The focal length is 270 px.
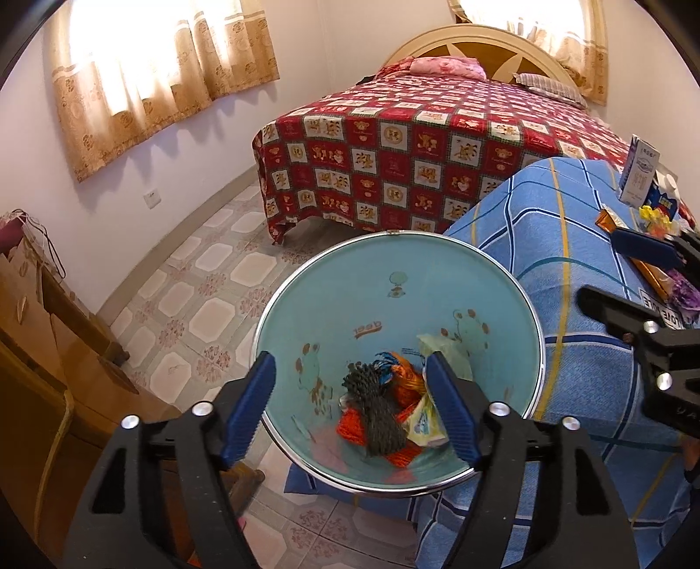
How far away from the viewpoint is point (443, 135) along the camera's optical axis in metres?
0.588

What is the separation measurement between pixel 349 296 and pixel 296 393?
11.7 centimetres

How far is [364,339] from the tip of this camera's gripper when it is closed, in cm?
22.4

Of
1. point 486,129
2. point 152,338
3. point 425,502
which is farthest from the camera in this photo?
point 152,338

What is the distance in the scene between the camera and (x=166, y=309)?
1.067m

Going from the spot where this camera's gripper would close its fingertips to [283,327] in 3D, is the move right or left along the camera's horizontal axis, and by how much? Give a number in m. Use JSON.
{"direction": "left", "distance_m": 0.058}

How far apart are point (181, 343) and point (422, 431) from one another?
1.017 m

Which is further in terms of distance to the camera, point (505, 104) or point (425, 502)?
point (505, 104)

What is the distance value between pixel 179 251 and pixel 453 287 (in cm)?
157.4

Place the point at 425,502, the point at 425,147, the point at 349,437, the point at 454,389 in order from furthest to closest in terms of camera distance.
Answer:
the point at 425,147, the point at 349,437, the point at 425,502, the point at 454,389

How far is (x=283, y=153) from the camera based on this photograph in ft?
2.836

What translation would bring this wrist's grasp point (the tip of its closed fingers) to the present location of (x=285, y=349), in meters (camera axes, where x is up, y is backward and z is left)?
(-0.020, -0.103, 0.058)

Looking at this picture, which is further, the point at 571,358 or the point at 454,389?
the point at 571,358

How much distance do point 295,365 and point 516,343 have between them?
0.202 m

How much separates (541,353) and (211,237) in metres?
1.599

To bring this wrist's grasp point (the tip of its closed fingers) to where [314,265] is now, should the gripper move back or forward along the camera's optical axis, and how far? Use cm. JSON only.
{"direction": "forward", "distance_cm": 11.3}

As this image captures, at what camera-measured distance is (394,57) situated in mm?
1794

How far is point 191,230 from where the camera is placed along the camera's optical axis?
4.781 ft

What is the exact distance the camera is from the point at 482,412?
0.230 ft

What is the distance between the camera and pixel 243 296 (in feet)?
3.493

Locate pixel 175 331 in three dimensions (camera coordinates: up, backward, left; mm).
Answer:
(-188, -975, 753)

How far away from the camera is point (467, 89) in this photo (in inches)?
40.92

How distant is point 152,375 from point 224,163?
4.524ft

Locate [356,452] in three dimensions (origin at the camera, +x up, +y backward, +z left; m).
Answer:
(-0.210, -0.299, -0.008)

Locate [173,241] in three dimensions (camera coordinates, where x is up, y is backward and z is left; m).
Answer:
(0.279, -1.354, 1.062)

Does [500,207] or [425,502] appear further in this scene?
[500,207]

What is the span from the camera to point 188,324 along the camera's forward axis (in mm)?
992
